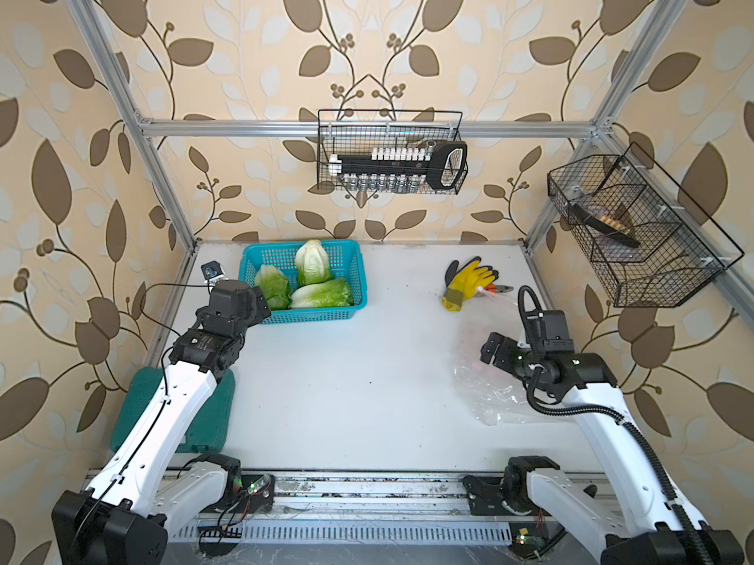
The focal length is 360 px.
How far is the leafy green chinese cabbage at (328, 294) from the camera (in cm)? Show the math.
Opposite edges: (304, 298), (351, 291)
Real size ≈ 12.9 cm
Apparent size = sqrt((351 - 304)^2 + (298 - 291)^2) = 48 px
Depth = focal length * real size / apparent size = 360 * 12.9 / 48 = 96.8 cm
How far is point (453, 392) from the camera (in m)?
0.878
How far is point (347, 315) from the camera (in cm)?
100.2
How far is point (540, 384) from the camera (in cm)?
70.5
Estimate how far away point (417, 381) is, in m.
0.909
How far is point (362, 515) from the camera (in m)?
0.732
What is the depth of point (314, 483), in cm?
77.3
